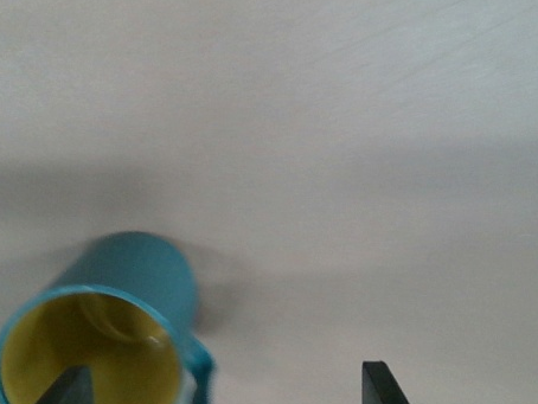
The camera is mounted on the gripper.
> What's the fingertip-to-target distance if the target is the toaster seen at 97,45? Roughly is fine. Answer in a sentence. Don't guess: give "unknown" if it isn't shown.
unknown
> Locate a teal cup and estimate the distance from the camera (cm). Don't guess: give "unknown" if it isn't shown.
120,327, 29 centimetres
